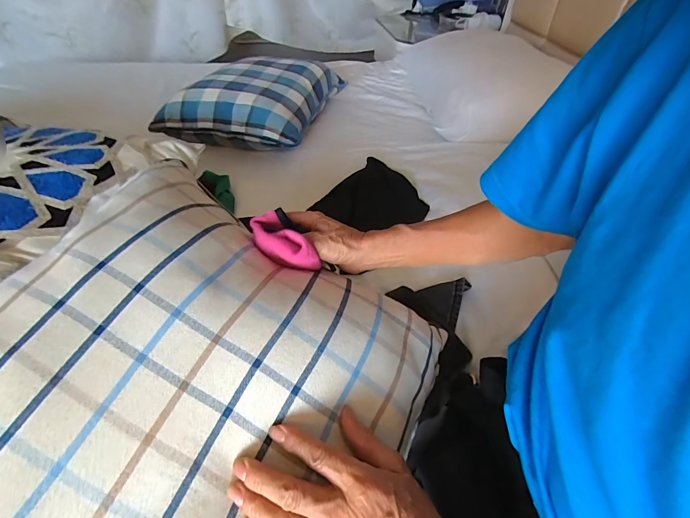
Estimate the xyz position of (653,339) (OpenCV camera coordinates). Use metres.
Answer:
(0.145, 0.038, 0.161)

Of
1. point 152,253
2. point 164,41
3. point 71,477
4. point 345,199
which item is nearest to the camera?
point 71,477

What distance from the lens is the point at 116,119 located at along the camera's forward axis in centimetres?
104.3

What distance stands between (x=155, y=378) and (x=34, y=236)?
0.275 metres

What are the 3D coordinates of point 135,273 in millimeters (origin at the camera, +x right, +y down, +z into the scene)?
(-184, 13, 301)

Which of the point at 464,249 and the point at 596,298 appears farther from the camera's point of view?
the point at 464,249

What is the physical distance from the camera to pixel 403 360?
356mm

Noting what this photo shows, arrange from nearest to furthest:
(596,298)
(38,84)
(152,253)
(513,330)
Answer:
(596,298), (152,253), (513,330), (38,84)

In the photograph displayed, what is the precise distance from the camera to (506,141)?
0.843 meters

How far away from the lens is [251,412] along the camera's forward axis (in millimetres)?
284

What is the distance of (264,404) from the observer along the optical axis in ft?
0.945

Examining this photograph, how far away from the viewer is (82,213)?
43.9cm

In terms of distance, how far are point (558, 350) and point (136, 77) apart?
4.215 feet

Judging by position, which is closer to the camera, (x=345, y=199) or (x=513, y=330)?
(x=513, y=330)

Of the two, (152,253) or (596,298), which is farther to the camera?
(152,253)

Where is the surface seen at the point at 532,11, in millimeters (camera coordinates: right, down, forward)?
(626, -825, 1145)

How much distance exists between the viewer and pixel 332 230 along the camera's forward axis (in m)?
0.410

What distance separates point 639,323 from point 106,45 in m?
1.775

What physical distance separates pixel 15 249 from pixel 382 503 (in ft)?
1.501

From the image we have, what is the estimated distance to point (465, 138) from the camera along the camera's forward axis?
847 mm

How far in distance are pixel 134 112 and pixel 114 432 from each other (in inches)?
42.83

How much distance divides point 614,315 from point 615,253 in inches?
1.35

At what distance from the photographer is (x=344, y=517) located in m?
0.235
